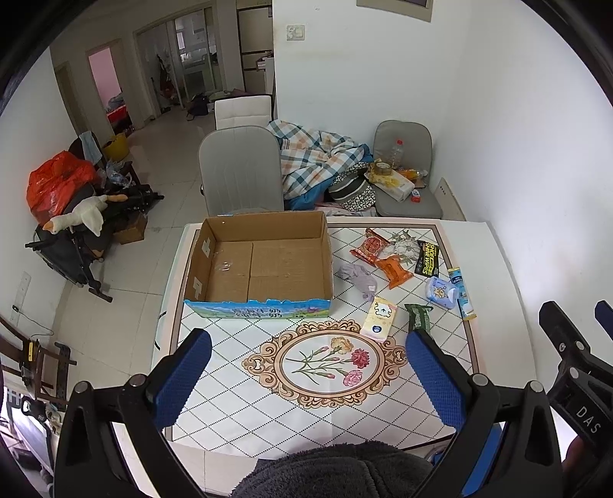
Is an open cardboard box visible?
Answer: yes
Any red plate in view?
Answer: no
How far does the camera sit from the spot at (x=393, y=86), in inches? Leave out the unit.
Answer: 38.3
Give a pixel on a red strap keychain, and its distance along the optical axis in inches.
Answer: not in the image
crumpled grey cloth visible?
Answer: yes
Point to a red snack packet.
Answer: (x=370, y=245)
Where in the image can you see the table?
Answer: (x=483, y=245)
What's the range from the camera to the spot at (x=141, y=126), in inches? Leave out the unit.
Answer: 123.5
